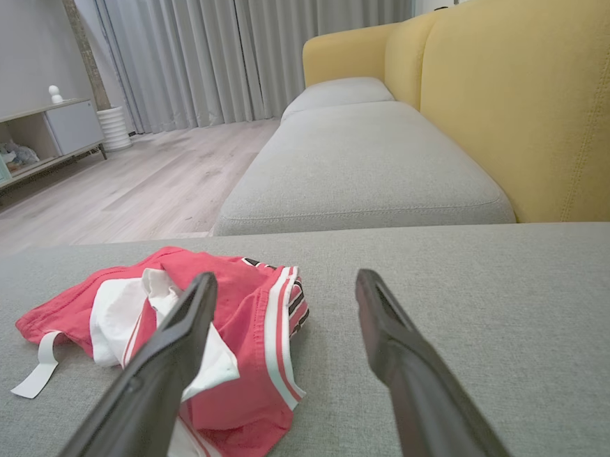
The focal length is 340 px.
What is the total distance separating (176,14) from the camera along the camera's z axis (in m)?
3.394

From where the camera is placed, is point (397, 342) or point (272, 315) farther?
point (272, 315)

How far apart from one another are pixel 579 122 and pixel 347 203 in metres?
0.350

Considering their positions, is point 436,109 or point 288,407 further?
point 436,109

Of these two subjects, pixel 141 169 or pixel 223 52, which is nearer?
pixel 141 169

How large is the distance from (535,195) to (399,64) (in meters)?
1.553

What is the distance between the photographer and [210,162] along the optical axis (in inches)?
94.23

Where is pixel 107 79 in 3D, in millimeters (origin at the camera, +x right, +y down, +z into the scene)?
(-1962, -1478, 3367)

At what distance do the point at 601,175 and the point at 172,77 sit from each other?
3.938 metres

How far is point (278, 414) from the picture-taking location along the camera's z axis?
0.688ft

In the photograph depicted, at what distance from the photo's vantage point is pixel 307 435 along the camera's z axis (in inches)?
8.33

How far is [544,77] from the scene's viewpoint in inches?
22.81

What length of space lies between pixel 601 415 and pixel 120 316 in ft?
1.150

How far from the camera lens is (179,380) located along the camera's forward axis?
74 millimetres

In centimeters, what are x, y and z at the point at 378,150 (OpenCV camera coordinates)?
(17.3, -18.3, 84.2)

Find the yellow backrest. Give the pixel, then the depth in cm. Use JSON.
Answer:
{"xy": [588, 102], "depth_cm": 49.7}

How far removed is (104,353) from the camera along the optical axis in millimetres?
264

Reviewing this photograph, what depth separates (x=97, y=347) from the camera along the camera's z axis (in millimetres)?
267
